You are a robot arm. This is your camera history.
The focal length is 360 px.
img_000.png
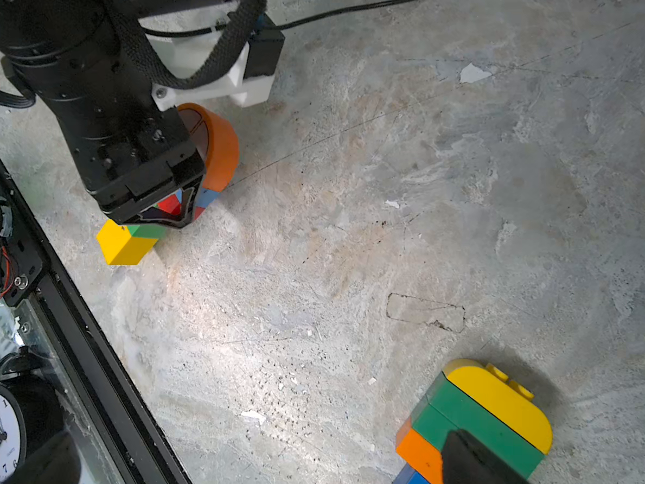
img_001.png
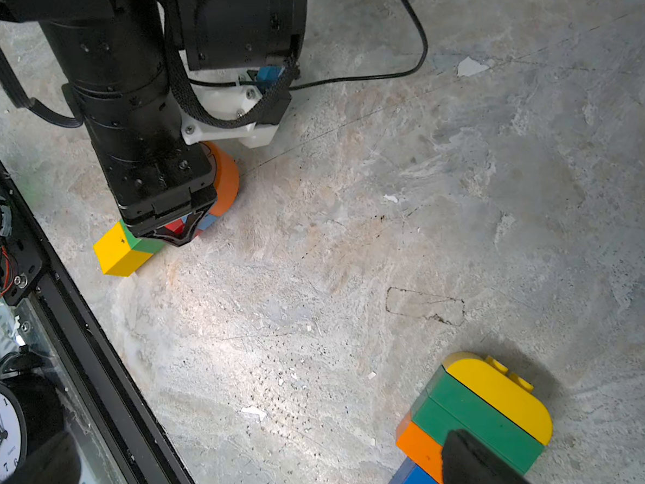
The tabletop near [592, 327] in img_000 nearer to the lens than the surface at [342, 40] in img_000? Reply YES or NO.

YES

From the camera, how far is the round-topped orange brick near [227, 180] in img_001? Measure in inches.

About 12.3 inches

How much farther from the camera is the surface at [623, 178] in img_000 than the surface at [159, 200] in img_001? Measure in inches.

2.6 inches

